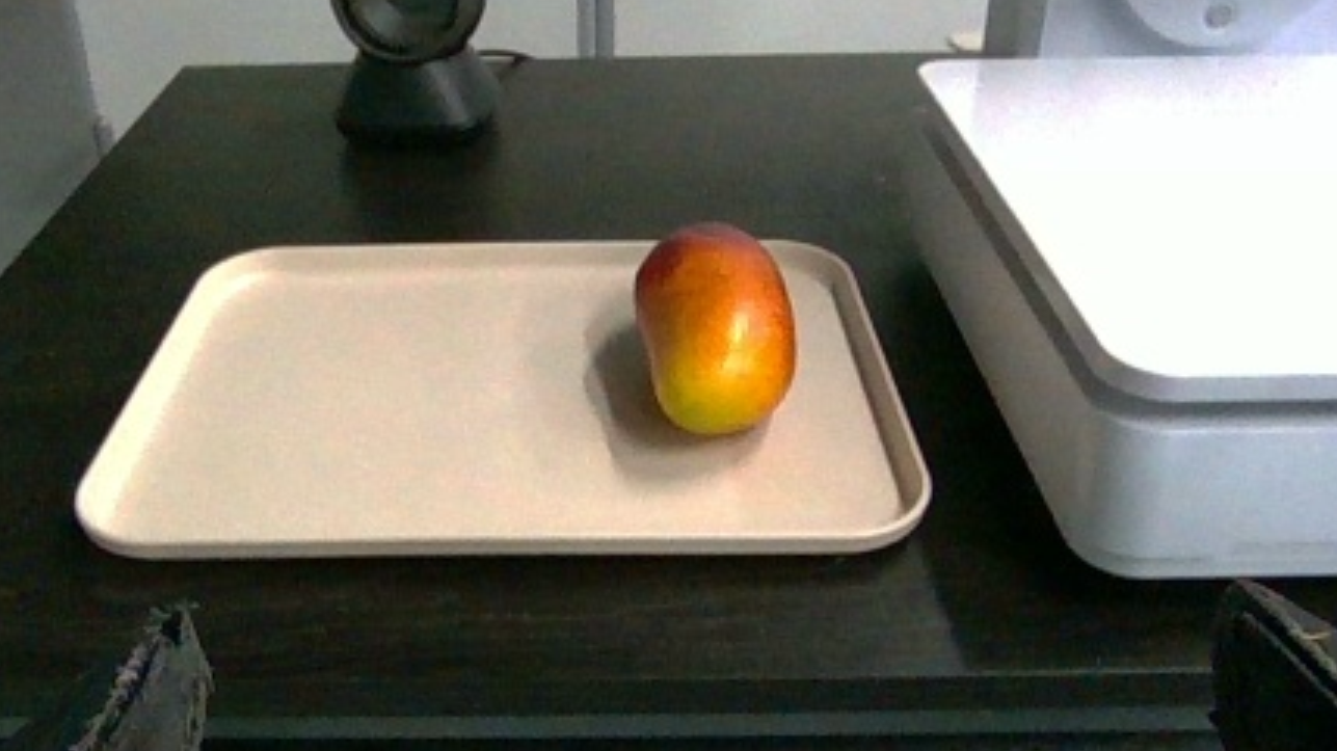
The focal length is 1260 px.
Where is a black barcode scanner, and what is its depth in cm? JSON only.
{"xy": [409, 29], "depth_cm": 72.6}
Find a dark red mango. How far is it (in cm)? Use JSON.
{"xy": [712, 325], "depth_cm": 46.0}
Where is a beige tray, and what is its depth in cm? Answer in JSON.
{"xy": [375, 416], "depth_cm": 49.9}
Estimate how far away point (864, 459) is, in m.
0.465
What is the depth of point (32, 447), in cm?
49.2
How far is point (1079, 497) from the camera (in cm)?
38.8
